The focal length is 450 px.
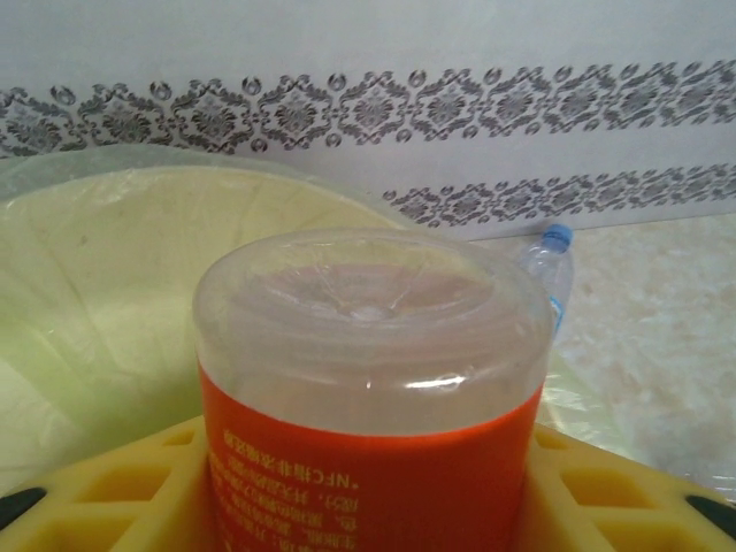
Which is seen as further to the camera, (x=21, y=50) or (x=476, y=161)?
(x=476, y=161)

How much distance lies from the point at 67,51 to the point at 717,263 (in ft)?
2.321

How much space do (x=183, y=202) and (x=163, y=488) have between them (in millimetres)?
153

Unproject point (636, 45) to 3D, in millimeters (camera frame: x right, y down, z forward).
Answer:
(210, -178, 340)

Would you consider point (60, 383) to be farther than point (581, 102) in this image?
No

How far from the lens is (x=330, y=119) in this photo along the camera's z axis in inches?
13.76

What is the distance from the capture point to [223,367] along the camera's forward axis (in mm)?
61

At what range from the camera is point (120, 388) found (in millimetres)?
287

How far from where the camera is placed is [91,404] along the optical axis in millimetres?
272

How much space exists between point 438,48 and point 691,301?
0.453 meters

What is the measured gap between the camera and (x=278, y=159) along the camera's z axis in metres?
0.376

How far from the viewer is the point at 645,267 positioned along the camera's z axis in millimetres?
556

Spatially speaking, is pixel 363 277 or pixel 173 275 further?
pixel 173 275

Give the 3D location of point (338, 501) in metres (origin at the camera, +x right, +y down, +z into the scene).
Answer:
(-0.003, 0.028, 0.058)

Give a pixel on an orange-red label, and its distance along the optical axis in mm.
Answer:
(374,489), 57 mm

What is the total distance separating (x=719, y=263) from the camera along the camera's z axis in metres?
0.570

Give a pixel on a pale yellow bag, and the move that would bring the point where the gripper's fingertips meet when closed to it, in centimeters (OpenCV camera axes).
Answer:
(92,289), offset (-13.1, -3.0, 12.5)

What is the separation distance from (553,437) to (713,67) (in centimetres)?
44.3

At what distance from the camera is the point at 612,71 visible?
1.176 ft
